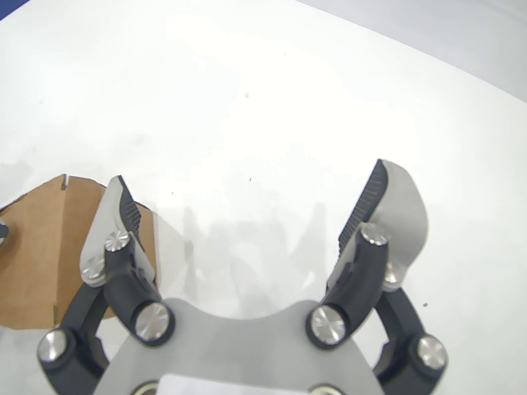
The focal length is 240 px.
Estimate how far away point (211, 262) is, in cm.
20.6
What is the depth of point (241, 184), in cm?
23.5
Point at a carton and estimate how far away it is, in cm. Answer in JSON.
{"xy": [42, 248], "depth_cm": 13.0}
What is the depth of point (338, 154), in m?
0.240
